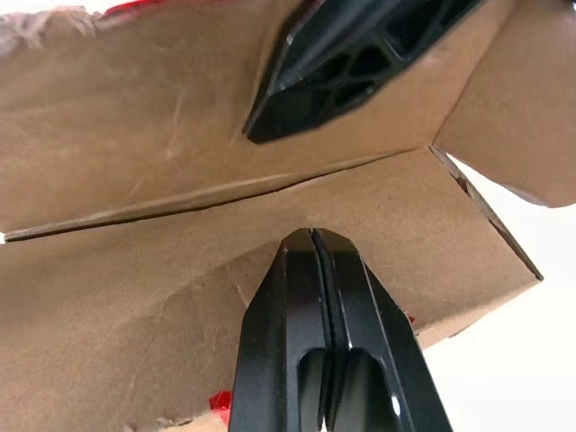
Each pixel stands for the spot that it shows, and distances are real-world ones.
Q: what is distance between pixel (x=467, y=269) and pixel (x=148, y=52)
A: 101 millimeters
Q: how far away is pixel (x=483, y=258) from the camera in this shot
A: 108 millimeters
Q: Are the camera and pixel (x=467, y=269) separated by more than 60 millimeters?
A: yes
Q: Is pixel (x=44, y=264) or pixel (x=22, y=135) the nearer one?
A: pixel (x=22, y=135)
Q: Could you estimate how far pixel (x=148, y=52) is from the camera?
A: 73 millimeters
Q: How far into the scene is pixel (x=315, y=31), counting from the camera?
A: 81 millimeters
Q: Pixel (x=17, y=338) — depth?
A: 86 millimeters
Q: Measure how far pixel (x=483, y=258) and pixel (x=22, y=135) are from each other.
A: 126 millimeters
